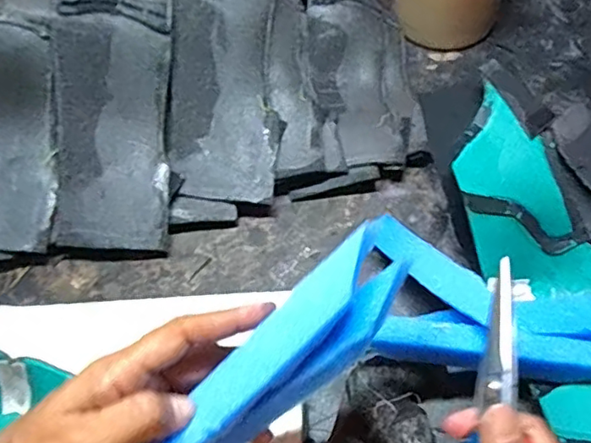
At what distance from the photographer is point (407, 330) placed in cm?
36.0

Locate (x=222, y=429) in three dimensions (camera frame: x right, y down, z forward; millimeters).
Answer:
(-34, 101, 277)

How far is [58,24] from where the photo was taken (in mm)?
470

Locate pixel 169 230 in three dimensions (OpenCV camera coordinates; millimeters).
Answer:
(-100, 9, 486)

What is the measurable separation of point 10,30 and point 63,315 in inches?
8.53

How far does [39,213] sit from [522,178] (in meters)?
0.37

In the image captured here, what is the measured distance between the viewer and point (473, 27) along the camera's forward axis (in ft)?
1.87

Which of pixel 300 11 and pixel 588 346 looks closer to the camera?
pixel 588 346

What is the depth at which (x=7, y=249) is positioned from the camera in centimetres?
47.5

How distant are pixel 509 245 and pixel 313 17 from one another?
0.918 ft

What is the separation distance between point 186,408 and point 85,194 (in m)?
0.26

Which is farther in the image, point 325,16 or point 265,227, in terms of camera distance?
point 325,16

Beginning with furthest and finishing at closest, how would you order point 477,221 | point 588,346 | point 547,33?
point 547,33
point 477,221
point 588,346

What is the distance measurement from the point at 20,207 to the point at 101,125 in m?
0.09

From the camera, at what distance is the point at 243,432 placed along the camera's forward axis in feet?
0.94

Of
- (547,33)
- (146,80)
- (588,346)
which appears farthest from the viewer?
(547,33)

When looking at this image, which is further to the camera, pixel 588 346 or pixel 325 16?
pixel 325 16

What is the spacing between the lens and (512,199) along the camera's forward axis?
1.311 feet

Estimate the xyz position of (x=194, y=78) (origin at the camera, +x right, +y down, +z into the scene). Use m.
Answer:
(-0.079, -0.115, 0.495)

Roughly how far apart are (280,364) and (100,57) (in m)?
0.31

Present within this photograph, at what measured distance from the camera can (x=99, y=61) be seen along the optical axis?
1.553ft

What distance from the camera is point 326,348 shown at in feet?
0.95

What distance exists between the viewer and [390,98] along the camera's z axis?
1.788 feet
